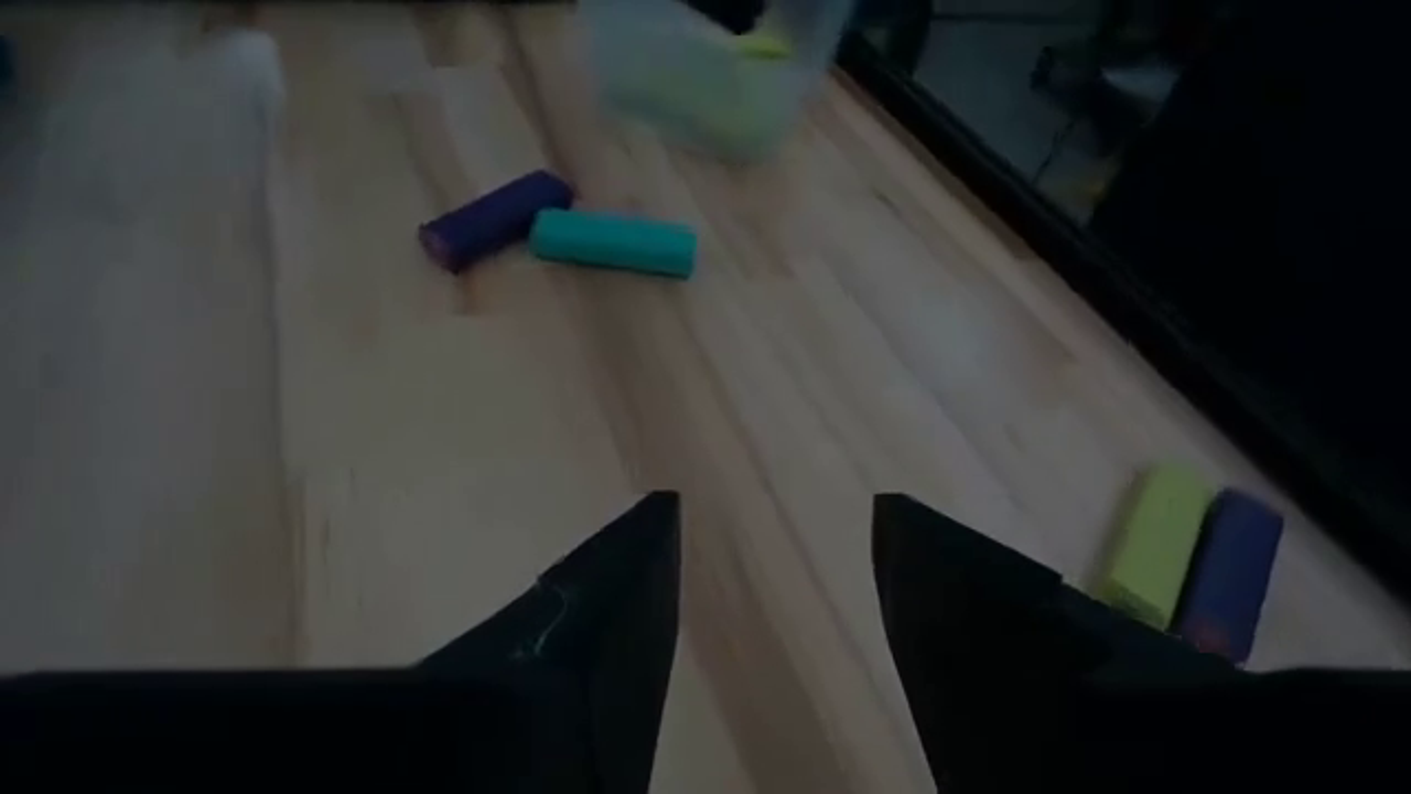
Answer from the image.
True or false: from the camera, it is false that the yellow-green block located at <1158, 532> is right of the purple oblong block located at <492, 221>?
False
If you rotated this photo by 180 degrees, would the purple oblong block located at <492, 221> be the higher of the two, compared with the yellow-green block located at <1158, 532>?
No
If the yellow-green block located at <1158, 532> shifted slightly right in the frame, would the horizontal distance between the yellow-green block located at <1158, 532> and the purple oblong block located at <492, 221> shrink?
No
